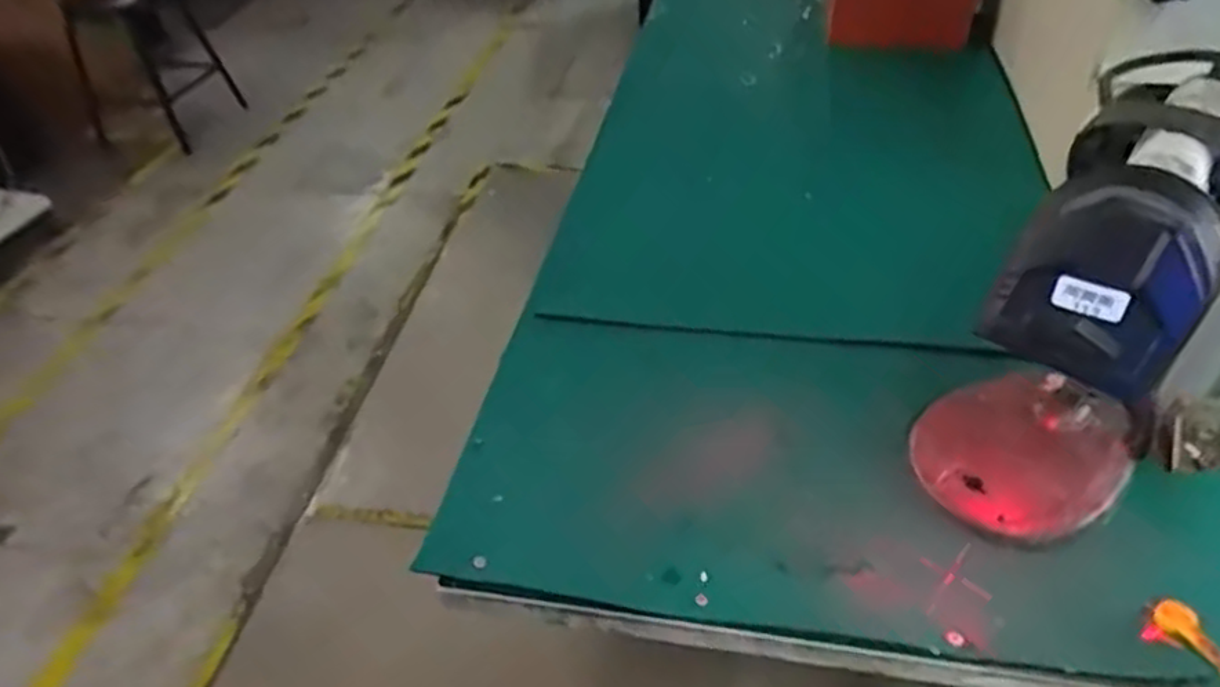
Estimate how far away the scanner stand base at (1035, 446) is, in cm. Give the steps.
Opposite edges: (908, 457), (1134, 457)
Actual span ≈ 13.1 cm
Span in the image = 1134 - 908 = 226 px
Focal length ≈ 810 px
Distance from the camera = focal length × actual span / span in the image = 810 × 13.1 / 226 = 47.0 cm
